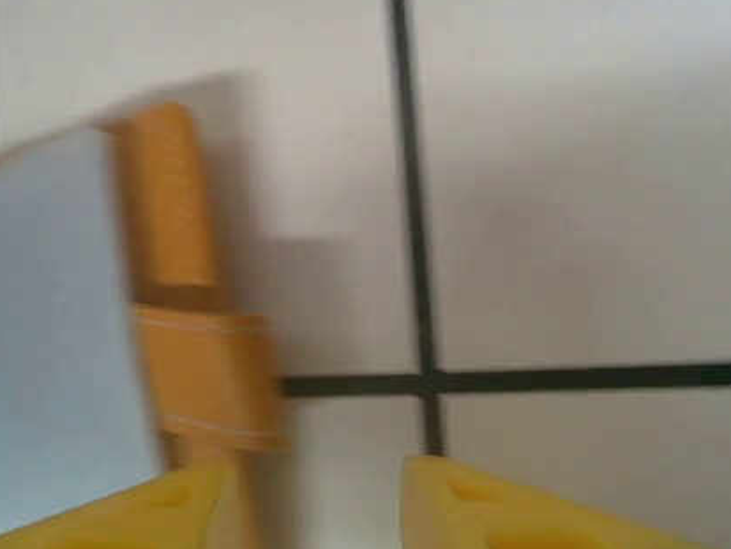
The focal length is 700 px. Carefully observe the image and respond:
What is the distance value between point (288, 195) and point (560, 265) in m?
0.050

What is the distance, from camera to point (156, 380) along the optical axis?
0.121m

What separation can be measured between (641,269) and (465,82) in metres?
0.042

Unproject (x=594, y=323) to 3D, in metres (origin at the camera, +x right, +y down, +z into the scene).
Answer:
(0.036, 0.008, 0.114)

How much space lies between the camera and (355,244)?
12.6 centimetres

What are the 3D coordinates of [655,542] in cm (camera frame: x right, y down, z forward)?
(2.8, 2.6, 7.1)

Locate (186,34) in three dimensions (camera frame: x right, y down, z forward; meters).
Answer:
(-0.037, -0.049, 0.138)

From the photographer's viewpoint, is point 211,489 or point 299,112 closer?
point 211,489

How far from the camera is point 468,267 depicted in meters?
0.120

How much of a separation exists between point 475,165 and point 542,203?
0.013 meters

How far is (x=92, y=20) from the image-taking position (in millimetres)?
144

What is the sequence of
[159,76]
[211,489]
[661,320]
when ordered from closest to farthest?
1. [211,489]
2. [661,320]
3. [159,76]

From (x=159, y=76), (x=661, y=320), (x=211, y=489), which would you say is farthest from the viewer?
(x=159, y=76)

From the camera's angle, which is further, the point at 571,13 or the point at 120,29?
the point at 120,29

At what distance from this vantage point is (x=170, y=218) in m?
0.123

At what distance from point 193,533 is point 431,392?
0.192ft

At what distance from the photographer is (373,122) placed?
0.126m

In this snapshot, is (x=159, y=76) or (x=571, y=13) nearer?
(x=571, y=13)

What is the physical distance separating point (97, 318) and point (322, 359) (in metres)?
0.042

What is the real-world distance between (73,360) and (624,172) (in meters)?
0.102

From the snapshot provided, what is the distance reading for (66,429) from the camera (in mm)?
128

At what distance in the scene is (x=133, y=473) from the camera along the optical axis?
0.404 ft

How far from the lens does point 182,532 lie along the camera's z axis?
0.232 ft
